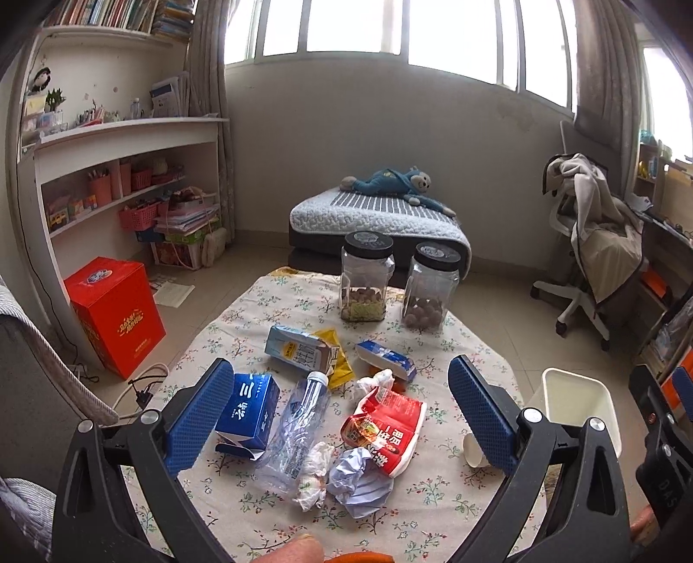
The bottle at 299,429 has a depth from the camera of 275 millimetres.
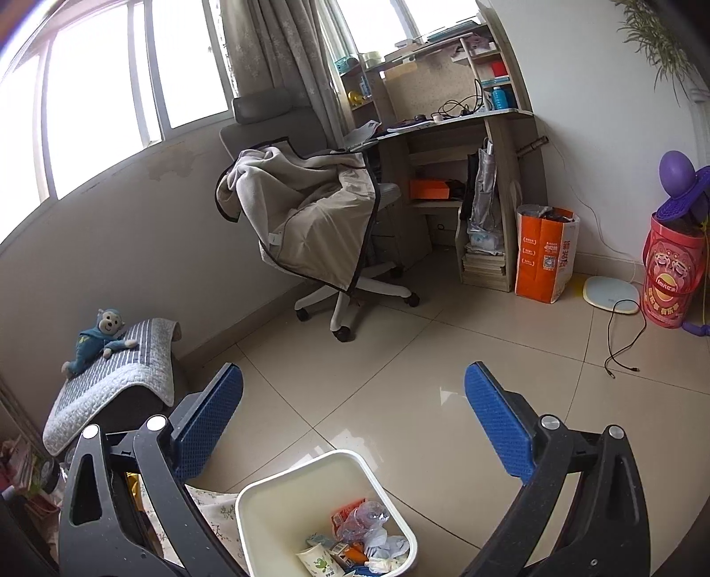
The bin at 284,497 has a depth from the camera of 340 millimetres.
